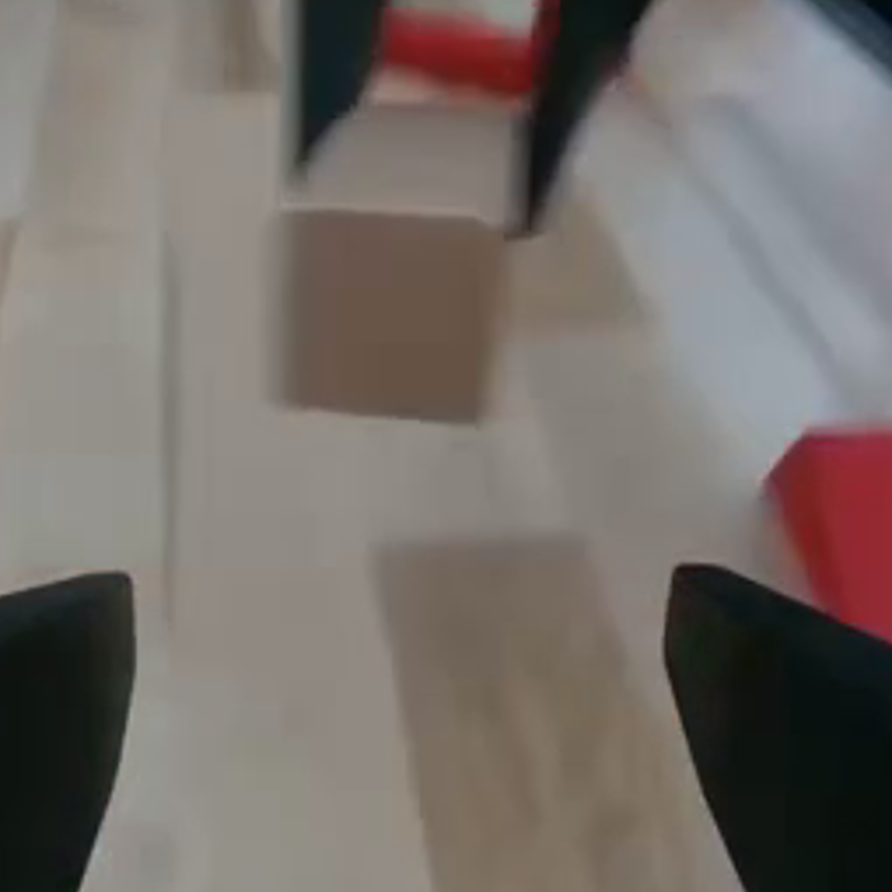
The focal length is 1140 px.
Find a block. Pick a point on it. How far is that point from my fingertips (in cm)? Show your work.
Where the fingertips would meet: at (396, 623), depth: about 11.0 cm
Block: at (393, 218), depth: about 14.4 cm
Ahead = object depth - fingertip depth = 14.4 - 11.0 = 3.4 cm
Right of the fingertips: about 0.3 cm
Down from the fingertips: about -4.5 cm
Straight-line distance = sqrt(ahead^2 + right^2 + down^2) = sqrt(3.4^2 + 0.3^2 + (-4.5)^2) = 5.6 cm
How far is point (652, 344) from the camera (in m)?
0.30
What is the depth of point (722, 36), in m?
0.46
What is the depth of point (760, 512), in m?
0.25
